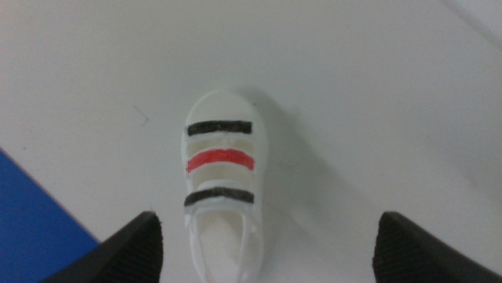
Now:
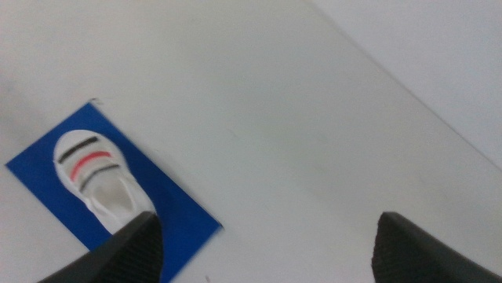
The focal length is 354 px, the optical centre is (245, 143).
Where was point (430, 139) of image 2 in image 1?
[469, 86]
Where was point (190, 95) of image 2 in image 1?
[66, 52]
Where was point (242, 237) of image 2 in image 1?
hidden
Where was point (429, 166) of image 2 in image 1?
[463, 135]
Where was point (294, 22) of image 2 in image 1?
out of view
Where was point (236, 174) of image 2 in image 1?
[137, 177]
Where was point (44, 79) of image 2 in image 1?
out of view
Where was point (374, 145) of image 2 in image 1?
[365, 107]
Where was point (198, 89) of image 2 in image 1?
[76, 40]
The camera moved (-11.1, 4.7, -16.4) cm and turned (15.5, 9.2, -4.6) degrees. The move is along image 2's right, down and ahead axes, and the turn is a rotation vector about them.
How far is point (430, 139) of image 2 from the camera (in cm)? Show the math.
In image 1: (469, 86)
Lens distortion: small
With the camera's turn undone = (469, 86) rotated by (-15.5, -9.2, 4.6) degrees = (396, 198)
Parallax in y = 198 - 139 = 59 px
Pixels from centre = 198 - 143 = 55 px
Depth = (focal length * move down - pixels from centre * move ahead) / parallax = (354 * 4.7 - 55 * (-16.4)) / 59 = (1663.8 - (-902)) / 59 = 2565.8 / 59 = 43.5 cm
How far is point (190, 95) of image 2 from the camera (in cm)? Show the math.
In image 1: (66, 52)
Lens distortion: small
With the camera's turn undone = (66, 52) rotated by (-15.5, -9.2, 4.6) degrees = (1, 129)
Parallax in x = 1 - 190 = -189 px
Pixels from centre = 1 - 245 = -244 px
Depth = (focal length * move right - pixels from centre * move ahead) / parallax = (354 * (-11.1) - (-244) * (-16.4)) / (-189) = (-3929.4 - 4001.6) / (-189) = -7931 / (-189) = 42.0 cm
